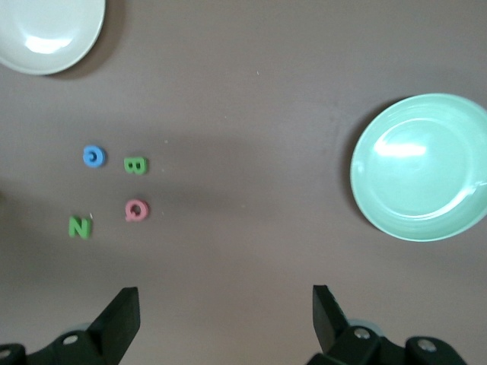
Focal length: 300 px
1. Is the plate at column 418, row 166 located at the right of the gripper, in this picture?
Yes.
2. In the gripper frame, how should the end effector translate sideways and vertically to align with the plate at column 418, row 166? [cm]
Right: 25.4 cm, then up: 5.5 cm.
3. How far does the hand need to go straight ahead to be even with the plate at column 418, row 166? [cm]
24.7 cm.
